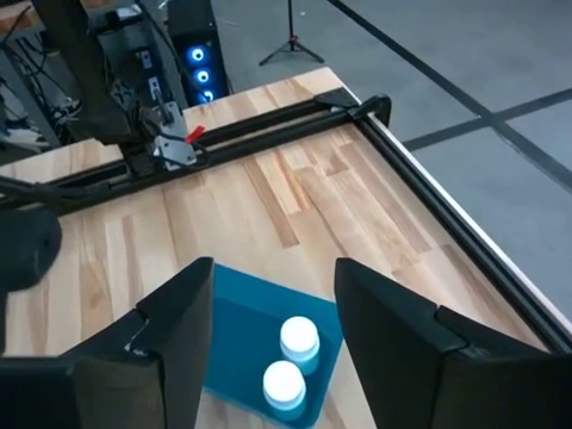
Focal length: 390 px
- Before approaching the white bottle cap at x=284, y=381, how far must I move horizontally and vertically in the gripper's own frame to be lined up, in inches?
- It's 0.9 in to the right and 8.3 in down.
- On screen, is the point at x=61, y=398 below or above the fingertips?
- In the shot, the point at x=61, y=398 is below the fingertips.
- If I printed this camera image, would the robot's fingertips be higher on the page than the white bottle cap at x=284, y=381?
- Yes.
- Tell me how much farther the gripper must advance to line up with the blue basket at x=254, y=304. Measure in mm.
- Close to 310 mm.
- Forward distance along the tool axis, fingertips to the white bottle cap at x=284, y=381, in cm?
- 17.9 cm in the pointing direction.
